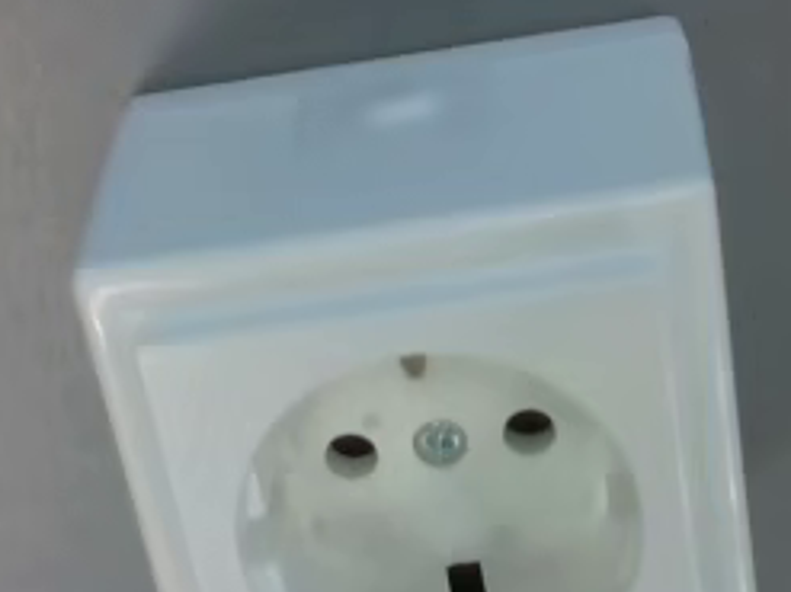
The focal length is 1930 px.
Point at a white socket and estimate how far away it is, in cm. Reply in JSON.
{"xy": [405, 318], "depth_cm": 17.9}
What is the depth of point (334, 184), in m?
0.190
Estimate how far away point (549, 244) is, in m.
0.178
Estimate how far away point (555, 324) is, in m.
0.179
